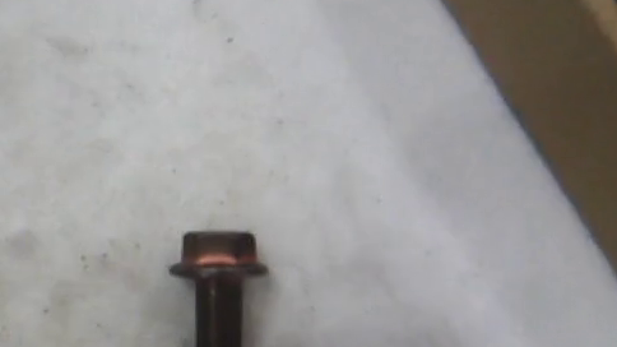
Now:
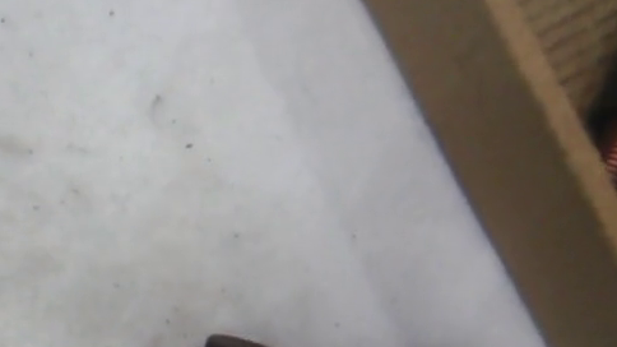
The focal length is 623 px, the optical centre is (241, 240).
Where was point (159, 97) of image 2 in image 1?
out of view
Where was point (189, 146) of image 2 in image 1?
[230, 40]
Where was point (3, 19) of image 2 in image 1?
out of view
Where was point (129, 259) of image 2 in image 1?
[182, 146]
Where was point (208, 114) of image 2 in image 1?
[245, 9]
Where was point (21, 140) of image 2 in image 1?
[77, 41]
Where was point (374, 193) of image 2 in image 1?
[403, 76]
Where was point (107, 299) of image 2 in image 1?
[165, 183]
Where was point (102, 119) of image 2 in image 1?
[149, 18]
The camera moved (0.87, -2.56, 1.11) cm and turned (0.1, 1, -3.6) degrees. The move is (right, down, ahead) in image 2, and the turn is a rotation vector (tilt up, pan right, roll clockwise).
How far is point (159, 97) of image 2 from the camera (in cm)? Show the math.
Match in image 1: out of view, so can't triangulate
Estimated depth ~ 13.1 cm
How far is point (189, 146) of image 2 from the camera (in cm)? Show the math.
Match in image 1: (230, 40)
Lens distortion: small
Corrected for the turn = (230, 40) rotated by (-0.1, -1, 3.6) degrees = (232, 41)
Disparity in y = 41 - 146 = -105 px
Pixels from centre = 41 - 240 = -199 px
Depth = (focal length * move down - pixels from centre * move ahead) / disparity = (623 * (-2.56) - (-199) * 1.11) / (-105) = (-1594.88 - (-220.89)) / (-105) = -1373.99 / (-105) = 13.1 cm
